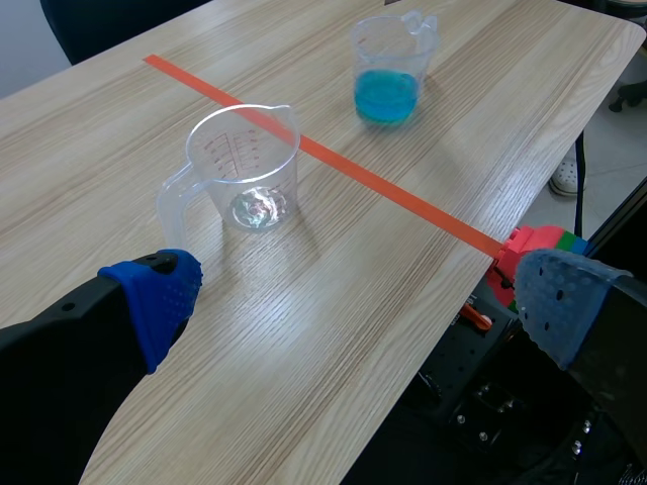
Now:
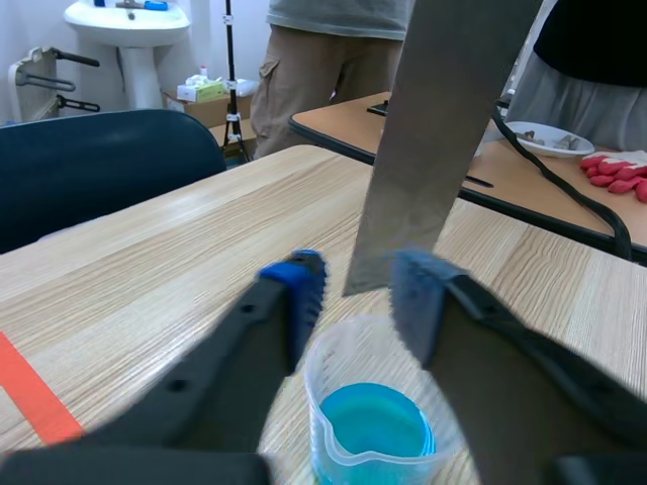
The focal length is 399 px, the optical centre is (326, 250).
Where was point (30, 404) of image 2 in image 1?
[204, 89]
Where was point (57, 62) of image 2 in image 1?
out of view
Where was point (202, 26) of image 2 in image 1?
out of view
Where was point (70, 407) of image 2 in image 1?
[224, 90]
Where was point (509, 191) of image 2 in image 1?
out of view
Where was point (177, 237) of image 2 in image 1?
[256, 13]
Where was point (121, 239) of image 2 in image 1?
[220, 16]
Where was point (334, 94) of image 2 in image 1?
out of view
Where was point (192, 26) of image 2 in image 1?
out of view
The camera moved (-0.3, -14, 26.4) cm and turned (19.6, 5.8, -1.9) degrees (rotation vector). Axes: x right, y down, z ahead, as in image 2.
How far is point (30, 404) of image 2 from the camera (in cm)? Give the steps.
Match in image 1: (204, 89)
Lens distortion: small
Corrected for the turn = (204, 89) rotated by (-19.6, -5.8, 1.9) degrees = (172, 226)
Disparity in y = 226 - 404 = -178 px
Pixels from centre = 226 - 250 = -24 px
Depth = (focal length * move down - pixels from centre * move ahead) / disparity = (399 * (-14) - (-24) * 26.4) / (-178) = (-5586 - (-633.6)) / (-178) = -4952.4 / (-178) = 27.8 cm
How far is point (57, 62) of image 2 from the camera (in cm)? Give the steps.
Match in image 1: out of view, so can't triangulate
Depth by eye: about 198.5 cm
